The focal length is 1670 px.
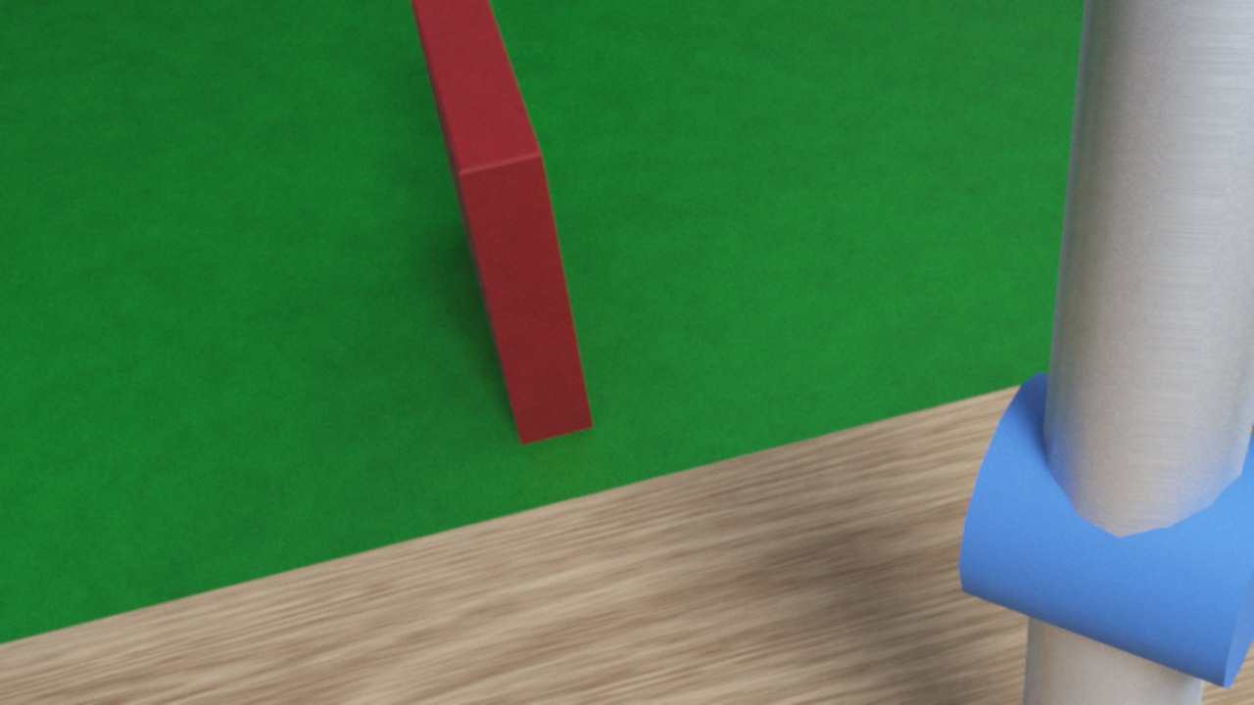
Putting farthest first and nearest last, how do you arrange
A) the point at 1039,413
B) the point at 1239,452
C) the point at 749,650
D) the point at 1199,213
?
the point at 749,650
the point at 1039,413
the point at 1239,452
the point at 1199,213

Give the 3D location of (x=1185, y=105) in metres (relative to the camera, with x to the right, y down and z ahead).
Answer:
(0.104, -0.046, 0.311)

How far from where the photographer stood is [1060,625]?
40.5cm

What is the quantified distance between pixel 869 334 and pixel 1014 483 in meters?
1.722

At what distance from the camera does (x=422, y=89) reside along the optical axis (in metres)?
2.650

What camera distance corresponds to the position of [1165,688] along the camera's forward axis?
41.8cm

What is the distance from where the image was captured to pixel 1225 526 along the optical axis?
374mm

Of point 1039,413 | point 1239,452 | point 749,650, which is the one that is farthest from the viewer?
point 749,650

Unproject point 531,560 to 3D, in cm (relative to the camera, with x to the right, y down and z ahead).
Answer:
(-3.9, 8.4, 67.3)

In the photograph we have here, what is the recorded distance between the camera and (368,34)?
9.173ft

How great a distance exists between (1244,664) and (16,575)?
5.490ft

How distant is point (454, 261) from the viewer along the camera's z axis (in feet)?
7.588

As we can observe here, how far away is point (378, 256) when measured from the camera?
7.688 feet

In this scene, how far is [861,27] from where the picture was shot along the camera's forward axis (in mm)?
2629

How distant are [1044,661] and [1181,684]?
1.34 inches

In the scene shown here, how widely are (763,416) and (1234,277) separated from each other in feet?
5.527

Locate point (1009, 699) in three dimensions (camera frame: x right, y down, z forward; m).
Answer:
(0.137, 0.124, 0.597)

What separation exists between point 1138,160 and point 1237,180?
19 millimetres

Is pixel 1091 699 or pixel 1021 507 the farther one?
pixel 1091 699

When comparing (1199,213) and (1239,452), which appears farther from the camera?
(1239,452)

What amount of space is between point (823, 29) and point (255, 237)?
0.943 m

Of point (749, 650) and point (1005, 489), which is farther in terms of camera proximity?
point (749, 650)

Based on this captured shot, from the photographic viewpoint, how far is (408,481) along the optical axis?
6.588ft
